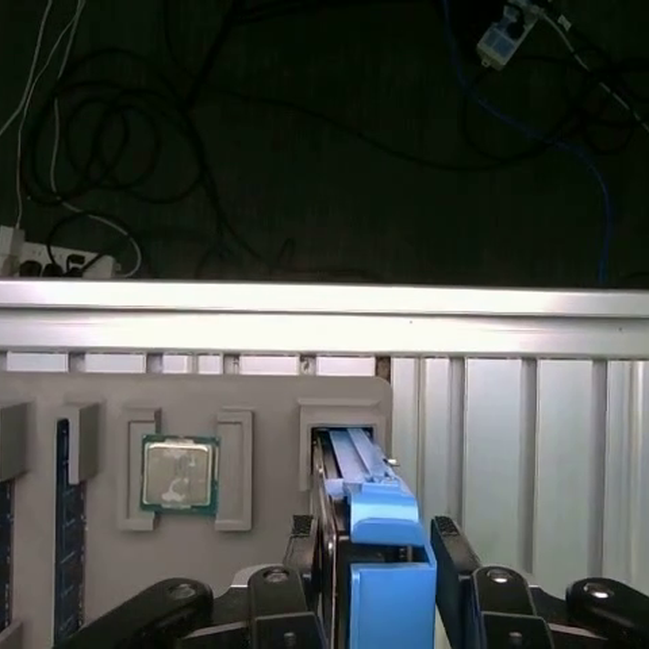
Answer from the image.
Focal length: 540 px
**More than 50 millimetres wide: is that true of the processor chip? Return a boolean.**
False

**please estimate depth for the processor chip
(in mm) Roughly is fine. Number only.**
258

